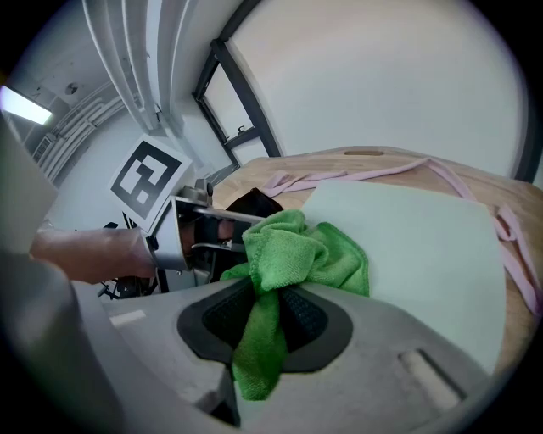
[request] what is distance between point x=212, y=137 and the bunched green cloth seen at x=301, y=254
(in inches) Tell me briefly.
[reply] The estimated distance from the bunched green cloth seen at x=301, y=254 to point x=212, y=137 is 77.5 inches.
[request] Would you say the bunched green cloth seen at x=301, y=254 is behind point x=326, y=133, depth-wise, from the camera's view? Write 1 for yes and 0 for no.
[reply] 0
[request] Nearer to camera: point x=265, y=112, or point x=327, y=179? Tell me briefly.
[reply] Between point x=265, y=112 and point x=327, y=179, the lens is nearest to point x=327, y=179.
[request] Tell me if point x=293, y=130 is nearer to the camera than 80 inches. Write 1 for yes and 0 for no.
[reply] 1
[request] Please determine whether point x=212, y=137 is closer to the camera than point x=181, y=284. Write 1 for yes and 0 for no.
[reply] 0
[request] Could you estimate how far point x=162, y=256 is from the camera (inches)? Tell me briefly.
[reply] The z-distance from the camera to point x=162, y=256 is 3.2 inches.
